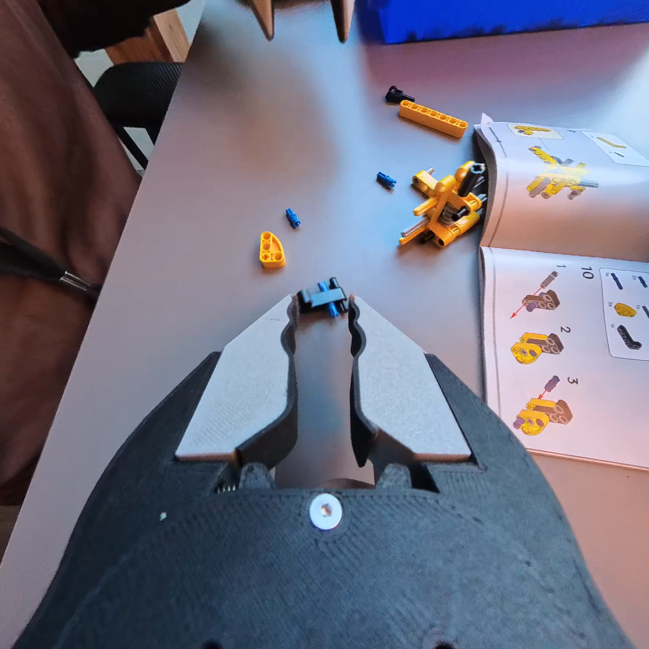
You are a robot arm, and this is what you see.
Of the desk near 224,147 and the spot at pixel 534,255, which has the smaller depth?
spot at pixel 534,255
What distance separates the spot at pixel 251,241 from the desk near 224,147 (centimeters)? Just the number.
9.4
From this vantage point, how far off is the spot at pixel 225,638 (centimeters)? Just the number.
3.7
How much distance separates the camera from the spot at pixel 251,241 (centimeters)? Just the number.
18.7
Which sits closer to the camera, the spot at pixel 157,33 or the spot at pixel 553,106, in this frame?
spot at pixel 553,106
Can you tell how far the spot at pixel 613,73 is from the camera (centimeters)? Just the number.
22.9
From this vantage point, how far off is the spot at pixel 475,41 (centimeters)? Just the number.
25.1
